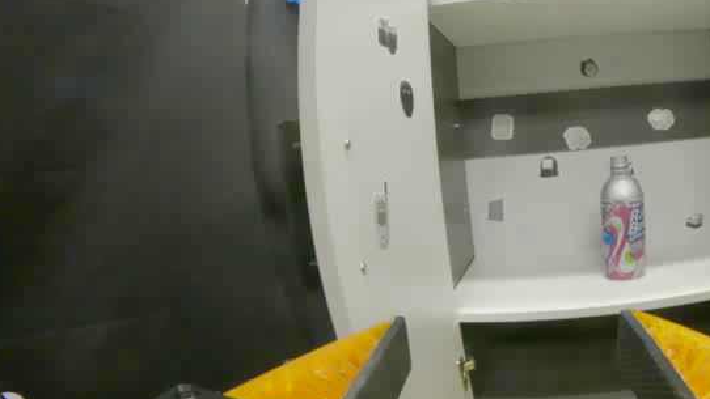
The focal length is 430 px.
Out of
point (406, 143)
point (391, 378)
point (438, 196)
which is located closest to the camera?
point (391, 378)

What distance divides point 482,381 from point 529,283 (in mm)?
212

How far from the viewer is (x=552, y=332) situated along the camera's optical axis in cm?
67.6

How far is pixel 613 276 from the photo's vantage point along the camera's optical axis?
1.632ft

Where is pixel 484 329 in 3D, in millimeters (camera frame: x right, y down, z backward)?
(207, 266, -688)

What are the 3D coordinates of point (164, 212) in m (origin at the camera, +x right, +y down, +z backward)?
(-0.439, 0.049, -0.881)

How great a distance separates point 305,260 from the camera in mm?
1174

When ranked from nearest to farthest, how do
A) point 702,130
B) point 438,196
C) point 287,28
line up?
point 438,196, point 702,130, point 287,28

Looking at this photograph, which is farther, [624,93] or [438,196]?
[624,93]

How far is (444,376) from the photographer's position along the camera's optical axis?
41.5 centimetres

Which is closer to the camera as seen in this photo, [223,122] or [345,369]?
[345,369]

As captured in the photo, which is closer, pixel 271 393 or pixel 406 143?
pixel 271 393

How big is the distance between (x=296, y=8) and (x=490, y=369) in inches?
40.70

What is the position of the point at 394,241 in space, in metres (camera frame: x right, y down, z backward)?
(0.030, 0.038, -0.332)

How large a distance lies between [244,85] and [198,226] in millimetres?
411

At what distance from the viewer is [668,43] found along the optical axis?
0.522 metres

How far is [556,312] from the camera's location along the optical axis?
0.440m

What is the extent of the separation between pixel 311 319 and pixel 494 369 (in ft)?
2.239

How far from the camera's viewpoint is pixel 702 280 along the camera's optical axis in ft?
1.275

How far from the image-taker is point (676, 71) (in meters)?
0.526

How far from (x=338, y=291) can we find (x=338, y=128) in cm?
11.1

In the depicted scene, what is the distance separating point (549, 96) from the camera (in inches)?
24.90

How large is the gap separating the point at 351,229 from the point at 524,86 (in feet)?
1.751
